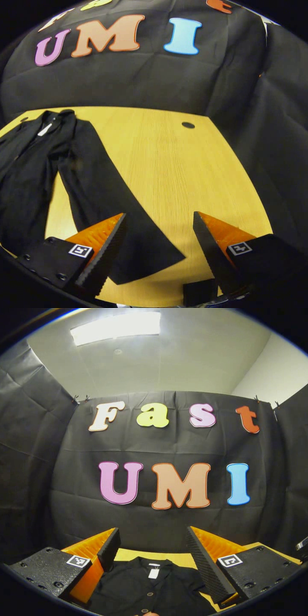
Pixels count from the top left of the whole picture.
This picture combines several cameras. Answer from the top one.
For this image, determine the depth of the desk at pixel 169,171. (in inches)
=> Roughly 12.3in.
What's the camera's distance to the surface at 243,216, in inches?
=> Roughly 9.0in.
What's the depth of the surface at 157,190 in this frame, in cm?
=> Roughly 26.5cm.
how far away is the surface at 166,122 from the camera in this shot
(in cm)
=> Roughly 52.5cm.
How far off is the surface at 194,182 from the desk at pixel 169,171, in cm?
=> Roughly 6.3cm.
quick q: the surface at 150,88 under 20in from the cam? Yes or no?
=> No.
